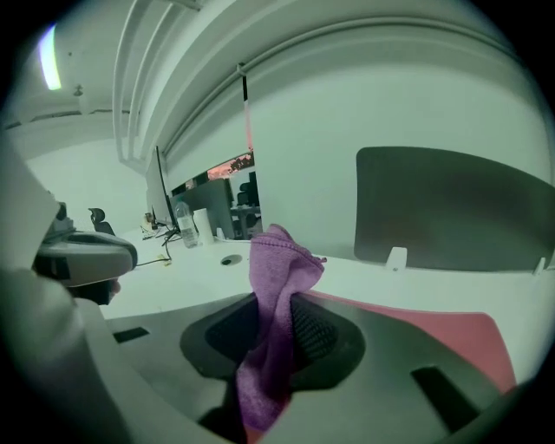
Is it more than 36cm from the camera to the point at x=313, y=155?
(a) No
(b) Yes
=> b
What's the depth of the point at x=382, y=237 in this frame?
(a) 6.2cm
(b) 11.7cm
(c) 22.4cm
=> c
Is the cloth at pixel x=277, y=303 less than 5cm out from the lens?
(a) No
(b) Yes
=> a
I need to know if the point at x=238, y=267 is closer than 10cm to the camera.
(a) No
(b) Yes
=> a
distance from camera to the point at x=301, y=296?
(a) 9.4cm
(b) 19.3cm
=> a
Depth of the point at x=387, y=263 from the viewer?
(a) 15.9cm
(b) 32.8cm
(c) 22.8cm
=> c
